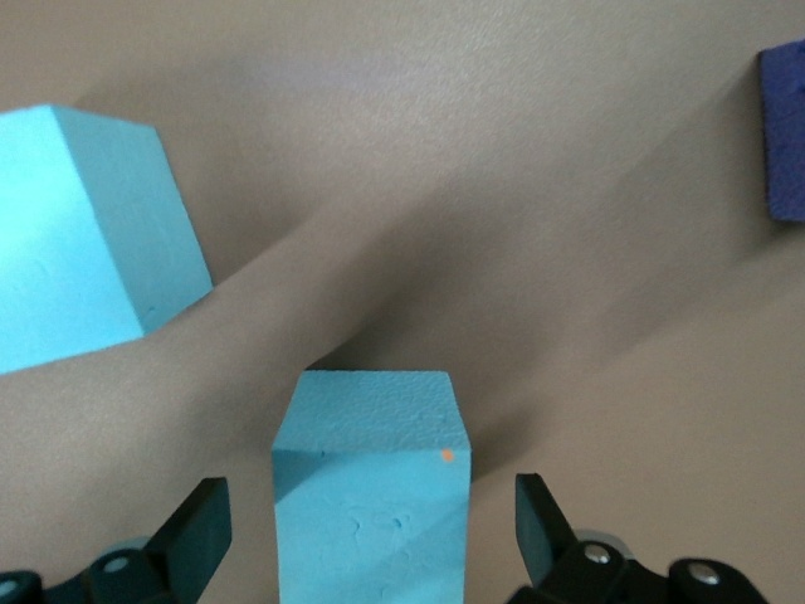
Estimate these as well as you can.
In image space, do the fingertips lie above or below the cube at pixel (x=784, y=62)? The fingertips appear below the cube at pixel (x=784, y=62) in the image.
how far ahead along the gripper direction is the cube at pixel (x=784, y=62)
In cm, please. 1.2 cm or so.
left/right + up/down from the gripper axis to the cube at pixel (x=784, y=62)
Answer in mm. The gripper should go 137 mm right and 140 mm up.
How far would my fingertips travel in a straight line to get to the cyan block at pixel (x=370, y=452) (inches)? The gap is 1.1 in.
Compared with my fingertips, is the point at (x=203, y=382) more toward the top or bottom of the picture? The point at (x=203, y=382) is nearer the top of the picture than the fingertips.
